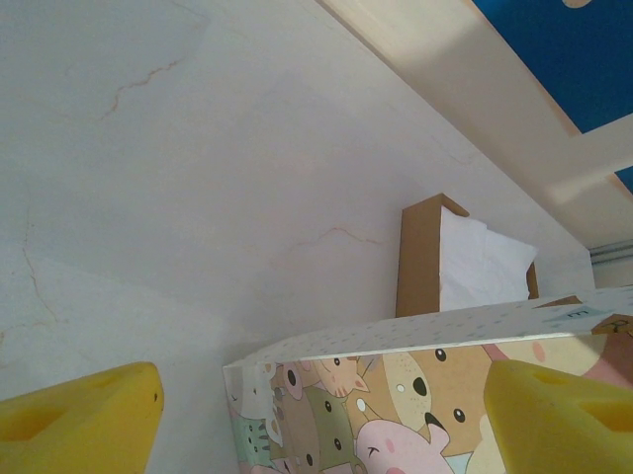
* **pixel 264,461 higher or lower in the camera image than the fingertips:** lower
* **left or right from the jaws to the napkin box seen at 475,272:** right
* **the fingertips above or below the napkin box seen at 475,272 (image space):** below
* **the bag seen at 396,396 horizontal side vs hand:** right
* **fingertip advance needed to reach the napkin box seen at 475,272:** 32.2 cm
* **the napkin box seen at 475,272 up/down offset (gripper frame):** down: 16.1 cm
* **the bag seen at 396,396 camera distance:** 16.0 cm
